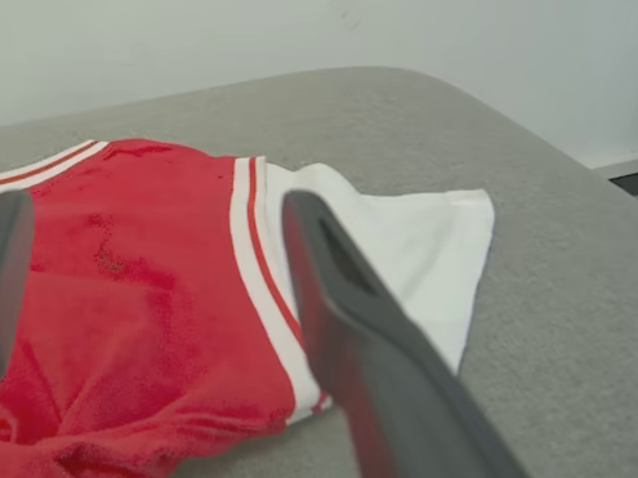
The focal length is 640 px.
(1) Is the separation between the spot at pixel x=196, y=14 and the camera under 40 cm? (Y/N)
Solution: N.
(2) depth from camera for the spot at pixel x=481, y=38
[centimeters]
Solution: Approximately 73.5 cm.
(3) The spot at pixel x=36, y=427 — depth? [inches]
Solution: Approximately 7.5 in.
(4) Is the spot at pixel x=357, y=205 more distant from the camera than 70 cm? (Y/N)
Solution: N.
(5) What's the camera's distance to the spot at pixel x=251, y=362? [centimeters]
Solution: Approximately 22.3 cm.
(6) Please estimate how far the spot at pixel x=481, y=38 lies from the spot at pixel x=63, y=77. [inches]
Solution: Approximately 17.9 in.
